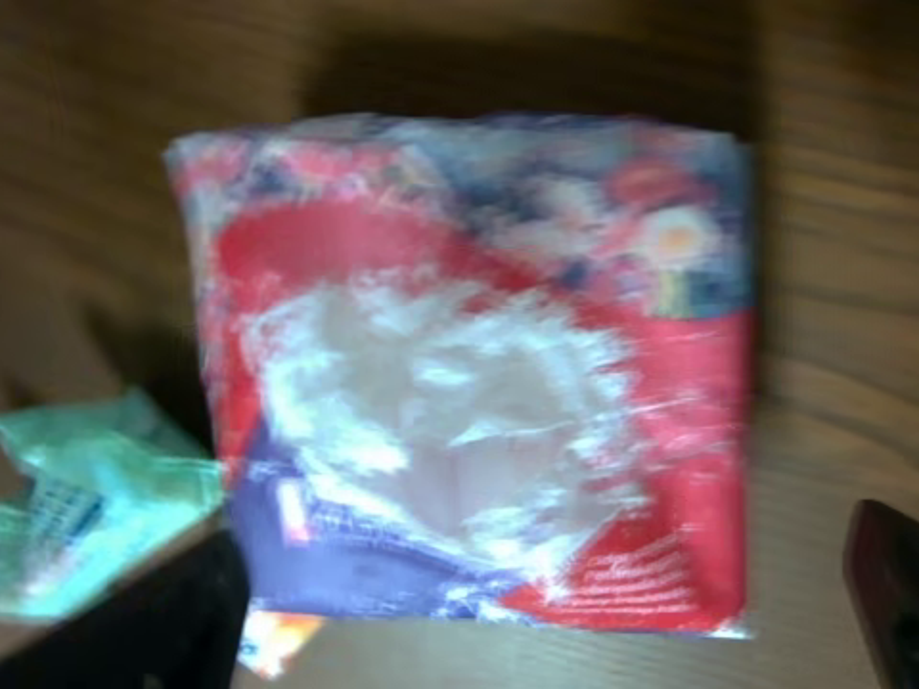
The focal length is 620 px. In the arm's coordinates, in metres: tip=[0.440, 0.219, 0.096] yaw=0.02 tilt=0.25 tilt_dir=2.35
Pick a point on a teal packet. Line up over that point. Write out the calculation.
Teal packet: at (27, 554)
Spot straight below the gripper: (564, 455)
Gap right in the image ≈ -0.184 m
Gap up in the image ≈ -0.063 m
Image right, in the arm's axes = (cos(yaw), sin(yaw)) = (cos(0.02), sin(0.02)) = (1.000, 0.020)
Image up, in the arm's axes = (-sin(yaw), cos(yaw)) = (-0.020, 1.000)
Move = gap right × image right + gap up × image up = -0.184 × (1.000, 0.020) + (-0.063) × (-0.020, 1.000) = (-0.183, -0.067) m
Target = tip + move = (0.440, 0.219) + (-0.183, -0.067) = (0.257, 0.152) m
Distance to move = √((-0.183)² + (-0.067)²) = 0.195 m
Lined up already (within 0.02 m)? 0.195 ≥ 0.02, so no
